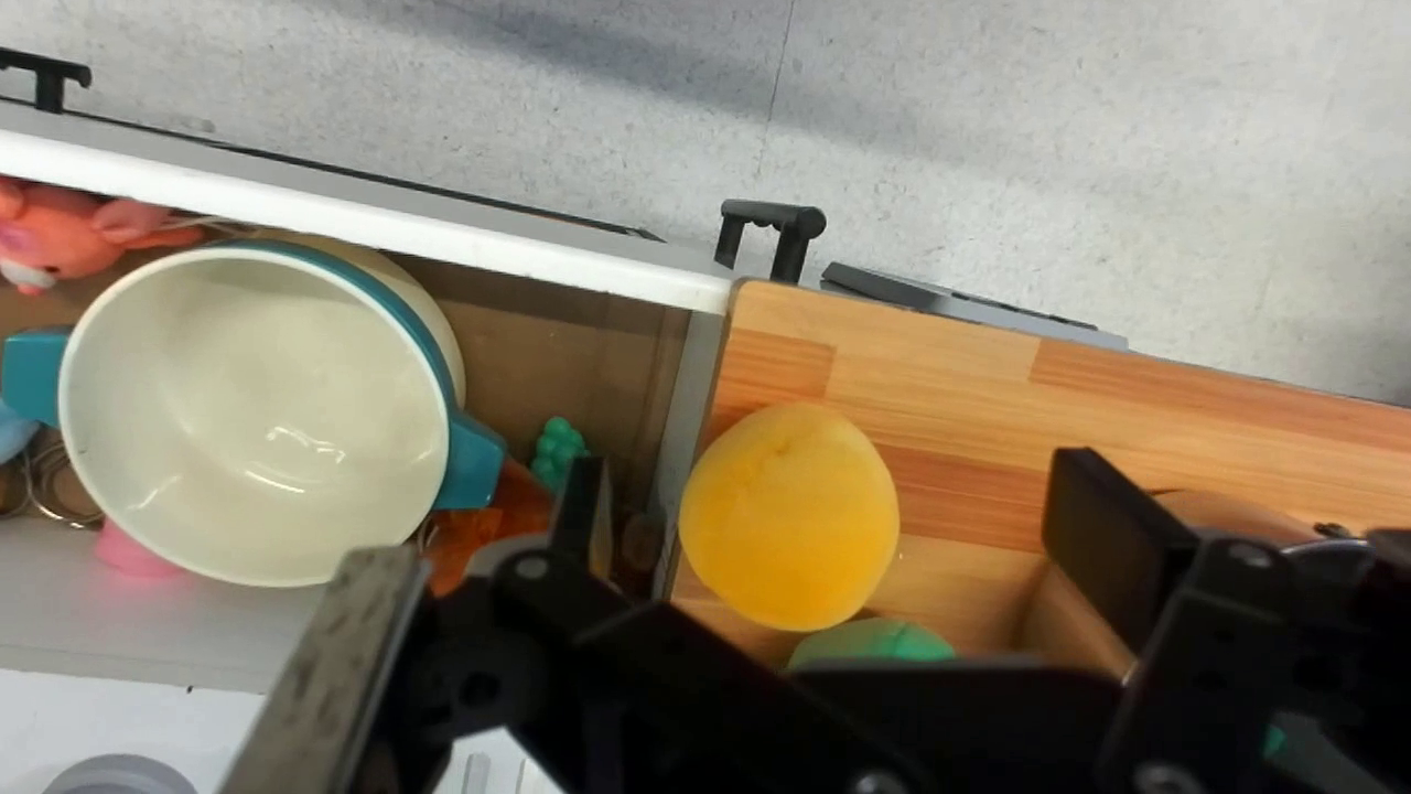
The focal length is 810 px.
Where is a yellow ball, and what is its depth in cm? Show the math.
Position in the image: (790, 522)
Edge pixels: (727, 603), (858, 429)
Apparent span = √((858 - 727)² + (603 - 429)²) = 218 px
Actual span ≈ 6.1 cm
Distance = focal length × actual span / apparent span = 810 × 6.1 / 218 = 22.7 cm
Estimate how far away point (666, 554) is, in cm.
29.8
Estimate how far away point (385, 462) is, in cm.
31.9
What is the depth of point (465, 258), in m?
0.255
